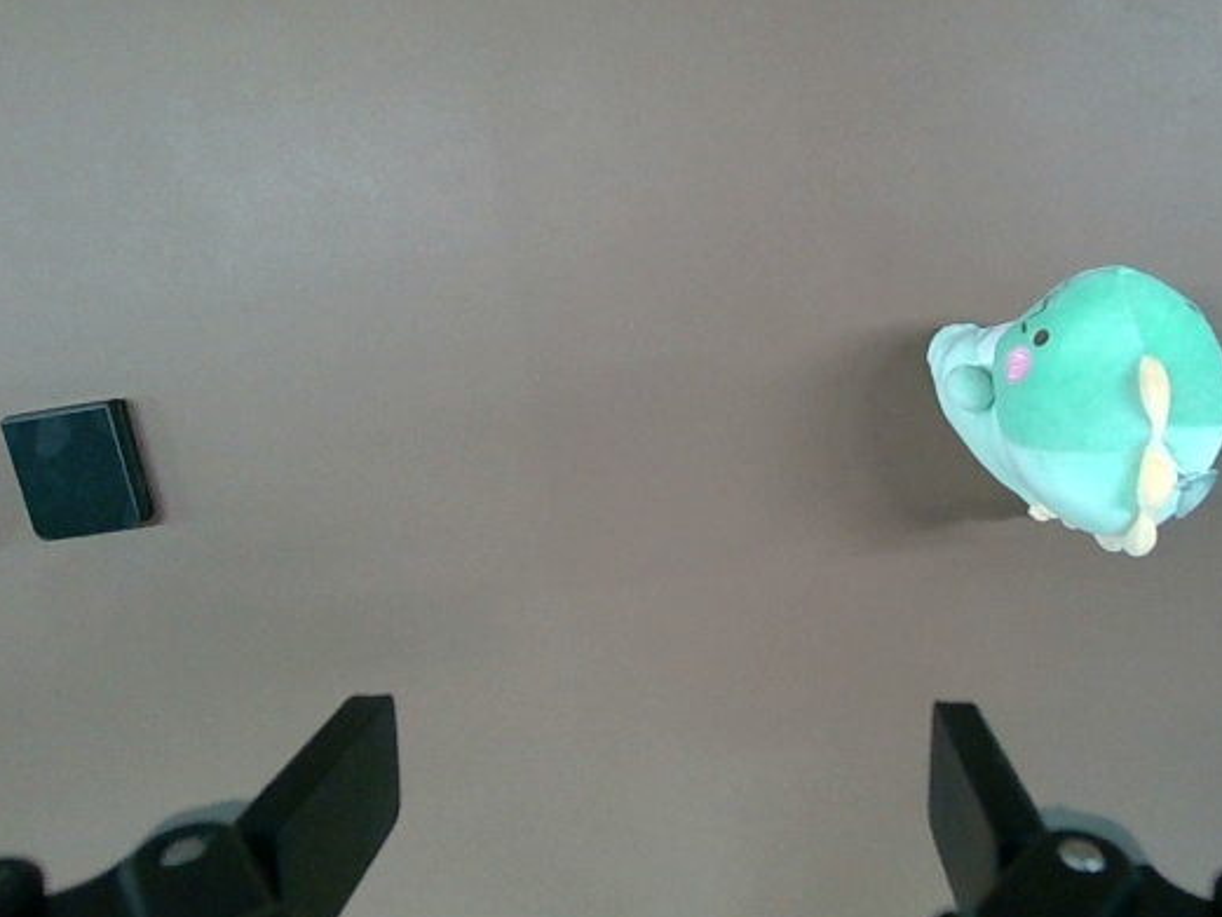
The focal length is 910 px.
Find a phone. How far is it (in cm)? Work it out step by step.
Position in the image: (78, 470)
Edge pixels: (63, 409), (97, 533)
Apparent span = √((97 − 63)² + (533 − 409)²) = 129 px
True span ≈ 8.3 cm
Depth = focal length × true span / apparent span = 910 × 8.3 / 129 = 58.6 cm
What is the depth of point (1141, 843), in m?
0.618
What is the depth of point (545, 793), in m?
0.625
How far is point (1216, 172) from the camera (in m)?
0.545
